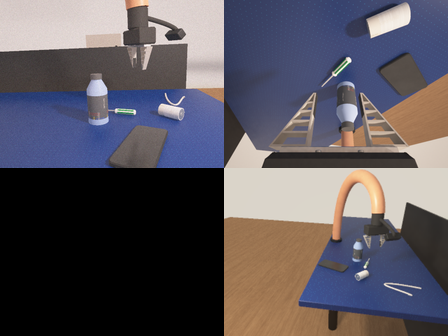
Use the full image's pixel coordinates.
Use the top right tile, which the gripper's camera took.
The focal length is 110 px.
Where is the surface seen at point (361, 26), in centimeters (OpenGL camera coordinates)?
(5.0, 11.1, -20.3)

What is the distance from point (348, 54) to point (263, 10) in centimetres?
18.2

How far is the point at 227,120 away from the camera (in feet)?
2.545

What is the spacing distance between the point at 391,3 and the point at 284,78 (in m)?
0.305

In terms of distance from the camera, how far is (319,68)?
28.2 centimetres

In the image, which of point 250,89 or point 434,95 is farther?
point 434,95

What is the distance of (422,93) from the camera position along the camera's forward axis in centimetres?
179.0

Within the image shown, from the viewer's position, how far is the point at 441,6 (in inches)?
6.98

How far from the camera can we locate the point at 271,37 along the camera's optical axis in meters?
0.223

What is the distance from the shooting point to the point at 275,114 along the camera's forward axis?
486 millimetres

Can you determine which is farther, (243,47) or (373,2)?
(243,47)

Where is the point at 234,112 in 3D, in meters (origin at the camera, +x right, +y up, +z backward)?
(-0.471, -0.134, -0.487)

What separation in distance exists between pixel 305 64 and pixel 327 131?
48.8 centimetres

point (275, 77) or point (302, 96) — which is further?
point (302, 96)

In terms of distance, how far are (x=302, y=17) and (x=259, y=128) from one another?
70.2 cm

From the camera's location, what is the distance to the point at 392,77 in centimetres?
28.7

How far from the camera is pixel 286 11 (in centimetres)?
18.8
